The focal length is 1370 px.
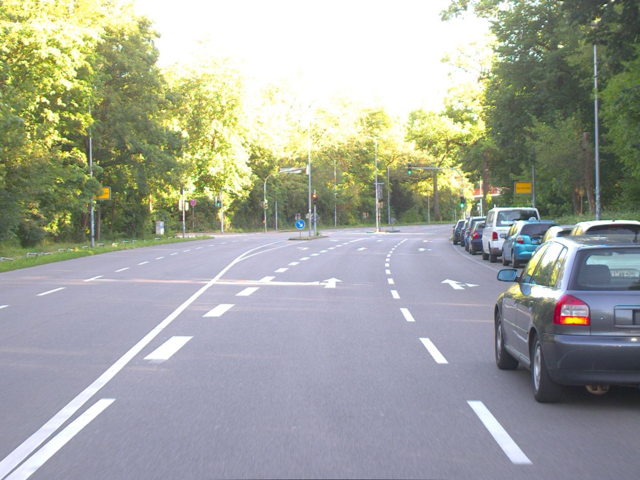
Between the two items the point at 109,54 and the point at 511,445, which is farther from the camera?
the point at 109,54

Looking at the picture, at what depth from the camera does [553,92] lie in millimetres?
71193

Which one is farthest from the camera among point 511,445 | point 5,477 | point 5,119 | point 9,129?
point 9,129

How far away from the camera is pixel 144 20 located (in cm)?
7948

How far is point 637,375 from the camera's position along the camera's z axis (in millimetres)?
10015

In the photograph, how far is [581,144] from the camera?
2338 inches

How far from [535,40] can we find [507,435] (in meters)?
63.8

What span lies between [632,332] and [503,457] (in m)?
1.88

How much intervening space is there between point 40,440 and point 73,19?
70.4 meters

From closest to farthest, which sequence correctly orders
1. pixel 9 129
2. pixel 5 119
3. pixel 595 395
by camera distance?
pixel 595 395 → pixel 5 119 → pixel 9 129

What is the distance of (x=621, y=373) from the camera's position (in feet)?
33.0

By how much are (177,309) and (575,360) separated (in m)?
12.2

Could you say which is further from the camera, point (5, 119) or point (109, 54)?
point (109, 54)

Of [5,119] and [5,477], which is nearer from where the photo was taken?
[5,477]

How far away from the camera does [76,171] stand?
67773mm

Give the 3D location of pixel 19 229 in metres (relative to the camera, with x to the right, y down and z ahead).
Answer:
(-12.47, -0.46, 56.79)

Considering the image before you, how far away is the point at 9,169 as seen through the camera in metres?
52.0

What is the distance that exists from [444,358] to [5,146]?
35.9m

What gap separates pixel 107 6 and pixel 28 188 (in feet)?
81.7

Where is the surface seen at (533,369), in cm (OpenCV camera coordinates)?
(201, 122, 1297)

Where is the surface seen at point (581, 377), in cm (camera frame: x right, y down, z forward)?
(195, 102, 1025)

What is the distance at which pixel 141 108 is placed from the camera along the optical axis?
7990 cm

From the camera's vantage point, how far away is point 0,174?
51.0 metres
